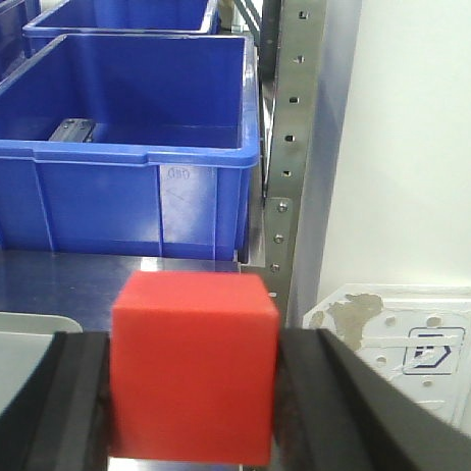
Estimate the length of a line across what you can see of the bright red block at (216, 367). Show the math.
Actual span ≈ 3.4 cm
Edge pixels: (109, 363), (276, 370)
Span in pixels = √((276 − 109)² + (370 − 363)²) = 167 px
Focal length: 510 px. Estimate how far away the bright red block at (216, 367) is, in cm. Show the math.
Depth = focal length × actual span ÷ span in pixels = 510 × 3.4 ÷ 167 = 10.4 cm
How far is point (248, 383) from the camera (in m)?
0.104
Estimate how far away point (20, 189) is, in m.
0.560
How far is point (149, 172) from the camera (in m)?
0.533
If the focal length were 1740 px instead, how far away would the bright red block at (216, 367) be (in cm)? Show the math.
Depth = focal length × actual span ÷ span in pixels = 1740 × 3.4 ÷ 167 = 35.4 cm
